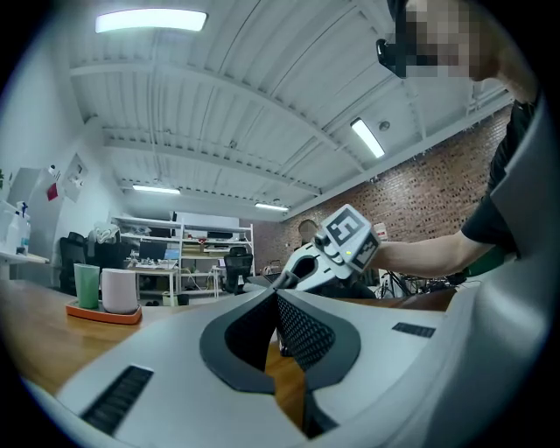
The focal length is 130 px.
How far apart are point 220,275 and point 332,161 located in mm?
3590

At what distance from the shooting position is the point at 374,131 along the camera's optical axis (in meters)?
1.852

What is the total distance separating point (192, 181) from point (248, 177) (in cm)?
141.1

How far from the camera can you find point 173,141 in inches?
65.76

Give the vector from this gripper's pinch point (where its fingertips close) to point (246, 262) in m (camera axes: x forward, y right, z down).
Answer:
(1.990, -0.547, 0.577)

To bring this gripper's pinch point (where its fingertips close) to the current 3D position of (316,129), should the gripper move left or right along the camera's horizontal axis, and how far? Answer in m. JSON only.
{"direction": "right", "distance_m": 0.574}

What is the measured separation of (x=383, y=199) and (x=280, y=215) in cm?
346.0

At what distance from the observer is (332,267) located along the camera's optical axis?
18.1 centimetres

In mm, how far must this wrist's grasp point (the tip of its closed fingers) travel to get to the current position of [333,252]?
106

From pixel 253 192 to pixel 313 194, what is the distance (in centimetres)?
192.1

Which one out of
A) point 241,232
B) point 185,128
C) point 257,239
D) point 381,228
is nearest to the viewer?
point 185,128

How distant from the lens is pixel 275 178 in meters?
3.032

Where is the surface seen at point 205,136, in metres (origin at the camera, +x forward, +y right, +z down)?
(1.766, -1.209, -1.445)

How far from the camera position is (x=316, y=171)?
10.285ft

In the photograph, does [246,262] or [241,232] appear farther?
[241,232]

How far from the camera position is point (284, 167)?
287.7 centimetres

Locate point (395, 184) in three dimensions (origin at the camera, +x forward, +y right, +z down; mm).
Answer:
(2290, 2549, -877)

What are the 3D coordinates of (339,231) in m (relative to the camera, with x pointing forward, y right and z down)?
(0.182, 0.087, 0.011)

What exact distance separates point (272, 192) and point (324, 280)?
12.782ft

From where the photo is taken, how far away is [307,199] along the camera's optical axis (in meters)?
4.550

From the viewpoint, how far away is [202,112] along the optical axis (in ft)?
4.488

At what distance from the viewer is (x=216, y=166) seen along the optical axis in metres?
2.364

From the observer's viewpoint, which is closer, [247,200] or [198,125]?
[198,125]

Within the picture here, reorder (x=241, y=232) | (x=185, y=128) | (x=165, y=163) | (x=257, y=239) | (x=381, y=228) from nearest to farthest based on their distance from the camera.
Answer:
(x=185, y=128), (x=165, y=163), (x=381, y=228), (x=241, y=232), (x=257, y=239)

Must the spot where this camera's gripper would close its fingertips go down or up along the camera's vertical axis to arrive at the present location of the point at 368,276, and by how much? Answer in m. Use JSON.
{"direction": "down", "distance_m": 1.105}

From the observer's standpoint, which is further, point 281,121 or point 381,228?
point 381,228

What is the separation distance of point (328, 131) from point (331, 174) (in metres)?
1.479
